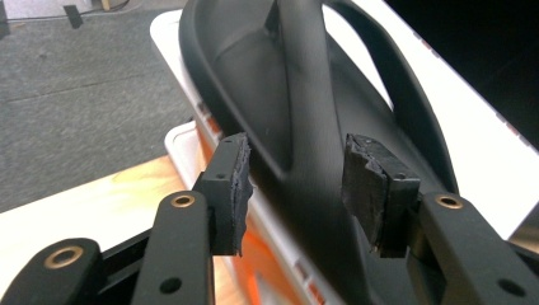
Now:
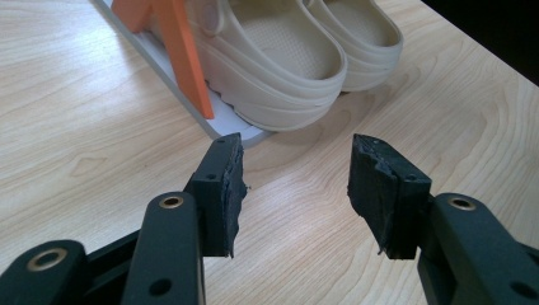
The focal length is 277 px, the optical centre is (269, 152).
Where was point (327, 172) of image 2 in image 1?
out of view
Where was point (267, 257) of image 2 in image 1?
out of view
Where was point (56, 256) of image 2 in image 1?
on the gripper
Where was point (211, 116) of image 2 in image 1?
out of view
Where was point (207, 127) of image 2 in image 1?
out of view
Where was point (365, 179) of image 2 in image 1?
on the gripper
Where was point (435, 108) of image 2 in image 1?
hidden
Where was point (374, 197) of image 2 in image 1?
on the gripper
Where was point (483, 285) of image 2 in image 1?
on the gripper
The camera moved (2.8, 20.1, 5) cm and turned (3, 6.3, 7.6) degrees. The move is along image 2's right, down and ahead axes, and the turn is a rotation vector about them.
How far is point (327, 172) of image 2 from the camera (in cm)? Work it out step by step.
In image 1: out of view, so can't triangulate
Depth by eye ≈ 22.6 cm
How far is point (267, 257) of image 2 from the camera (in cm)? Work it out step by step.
In image 1: out of view, so can't triangulate
Depth by eye ≈ 17.5 cm
